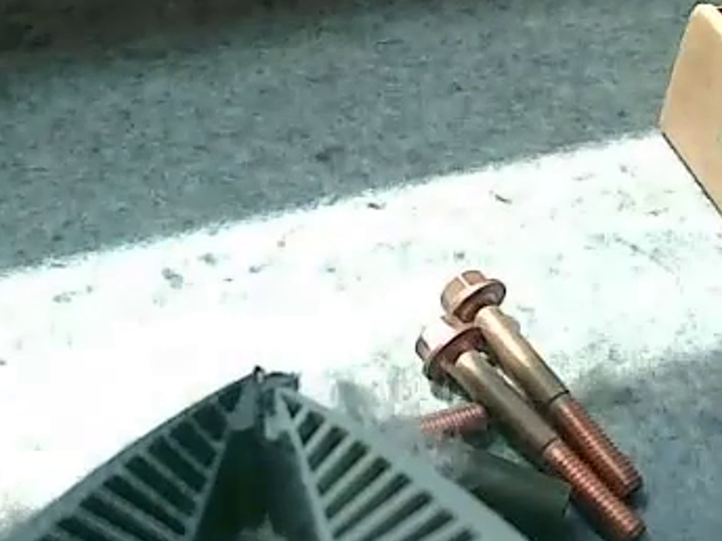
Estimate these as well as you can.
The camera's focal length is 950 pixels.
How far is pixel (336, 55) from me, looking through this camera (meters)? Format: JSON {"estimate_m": 0.374}
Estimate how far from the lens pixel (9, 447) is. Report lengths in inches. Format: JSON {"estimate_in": 9.9}
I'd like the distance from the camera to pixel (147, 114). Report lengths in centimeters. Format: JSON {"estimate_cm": 34.8}
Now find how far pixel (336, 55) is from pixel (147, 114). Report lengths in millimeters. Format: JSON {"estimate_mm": 79}
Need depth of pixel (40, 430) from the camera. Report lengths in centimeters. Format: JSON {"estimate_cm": 25.4}
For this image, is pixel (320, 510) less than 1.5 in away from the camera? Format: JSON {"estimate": false}
